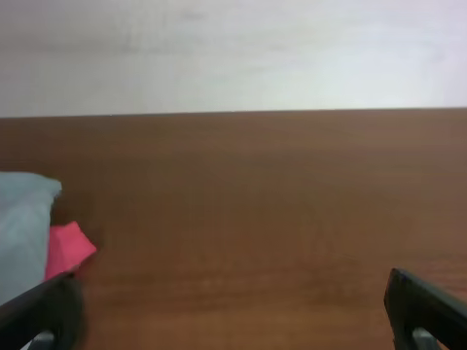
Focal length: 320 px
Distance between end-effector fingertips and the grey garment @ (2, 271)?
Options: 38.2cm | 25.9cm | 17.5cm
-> 25.9cm
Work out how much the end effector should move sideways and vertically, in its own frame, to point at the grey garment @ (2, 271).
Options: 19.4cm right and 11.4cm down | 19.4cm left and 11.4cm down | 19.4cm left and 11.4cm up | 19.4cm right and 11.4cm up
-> 19.4cm left and 11.4cm down
